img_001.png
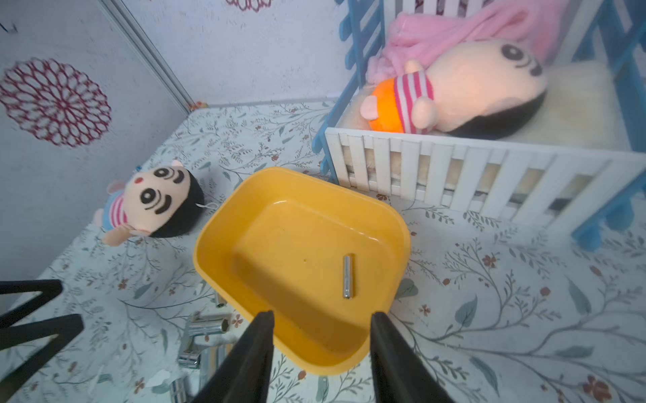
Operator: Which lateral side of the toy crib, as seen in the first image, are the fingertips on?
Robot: Left
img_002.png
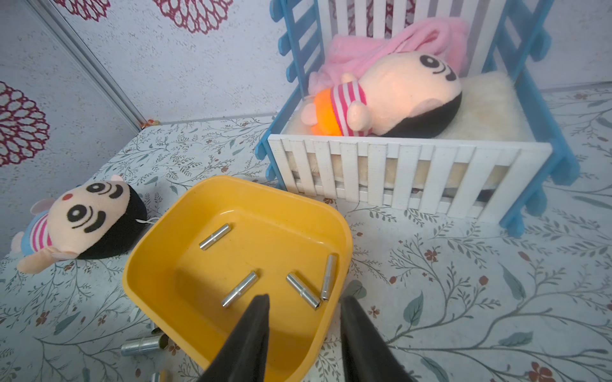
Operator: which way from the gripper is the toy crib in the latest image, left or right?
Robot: Right
